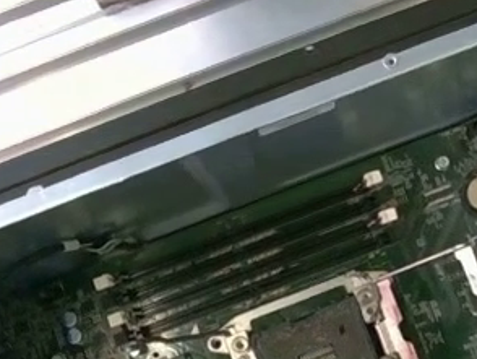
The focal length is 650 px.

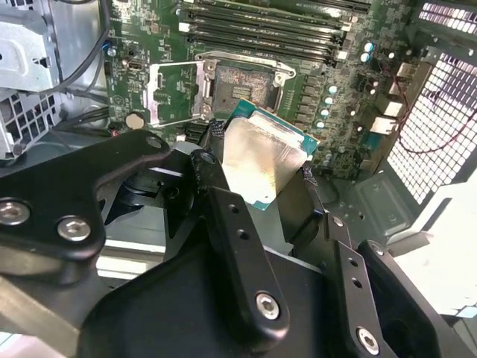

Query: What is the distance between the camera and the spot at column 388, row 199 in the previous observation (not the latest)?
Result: 32.1 centimeters
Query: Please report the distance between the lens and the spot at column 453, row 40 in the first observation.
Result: 19.7 centimeters
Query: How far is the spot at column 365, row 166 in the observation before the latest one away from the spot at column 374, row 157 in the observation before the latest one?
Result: 0.7 centimeters
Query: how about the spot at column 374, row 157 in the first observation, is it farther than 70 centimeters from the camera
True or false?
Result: False
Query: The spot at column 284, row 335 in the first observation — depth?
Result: 32.7 centimeters
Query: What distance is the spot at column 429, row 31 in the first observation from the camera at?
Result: 19.9 centimeters
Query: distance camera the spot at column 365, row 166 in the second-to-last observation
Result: 34.0 centimeters
